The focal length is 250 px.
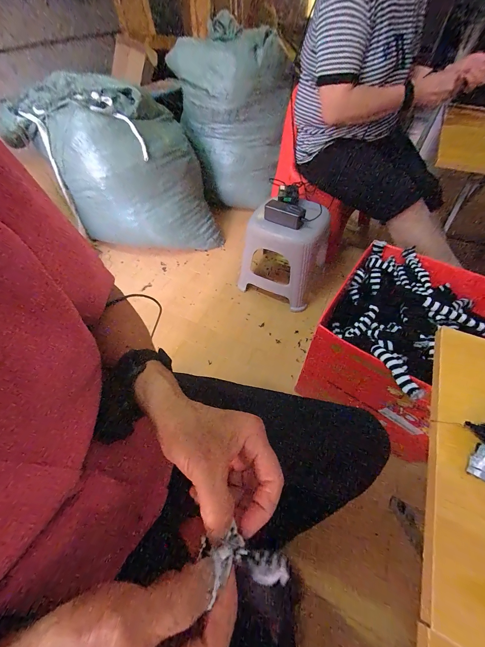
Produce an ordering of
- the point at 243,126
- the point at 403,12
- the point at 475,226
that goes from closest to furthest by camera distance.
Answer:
1. the point at 403,12
2. the point at 475,226
3. the point at 243,126

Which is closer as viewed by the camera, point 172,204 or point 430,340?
point 430,340

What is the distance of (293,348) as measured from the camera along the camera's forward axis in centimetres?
92.1

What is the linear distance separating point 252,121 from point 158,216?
668 millimetres

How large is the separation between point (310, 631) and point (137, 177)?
4.754ft

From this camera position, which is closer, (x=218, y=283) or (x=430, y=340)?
(x=430, y=340)

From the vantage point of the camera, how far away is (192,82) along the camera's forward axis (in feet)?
4.115

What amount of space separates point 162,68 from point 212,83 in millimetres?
699

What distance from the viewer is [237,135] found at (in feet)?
4.239

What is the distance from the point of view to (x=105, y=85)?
106.4 centimetres

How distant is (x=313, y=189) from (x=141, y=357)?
3.508 feet

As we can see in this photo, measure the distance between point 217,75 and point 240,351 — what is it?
1.244 metres

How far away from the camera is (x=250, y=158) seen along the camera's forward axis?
1343 mm

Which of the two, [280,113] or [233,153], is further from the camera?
[233,153]

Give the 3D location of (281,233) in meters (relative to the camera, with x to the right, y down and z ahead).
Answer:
(0.132, -0.304, 0.850)

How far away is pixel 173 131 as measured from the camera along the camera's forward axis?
44.49 inches

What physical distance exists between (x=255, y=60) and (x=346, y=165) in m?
0.782

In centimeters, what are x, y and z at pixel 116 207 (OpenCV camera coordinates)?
(-54.1, -49.6, 107.5)

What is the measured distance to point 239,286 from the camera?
1.105 metres

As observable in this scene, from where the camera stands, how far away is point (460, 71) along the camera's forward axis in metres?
0.730

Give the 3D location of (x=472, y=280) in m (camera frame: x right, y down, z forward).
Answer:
(0.562, -0.104, 0.614)

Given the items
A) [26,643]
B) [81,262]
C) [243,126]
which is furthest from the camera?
[243,126]

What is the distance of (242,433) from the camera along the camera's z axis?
0.195 metres
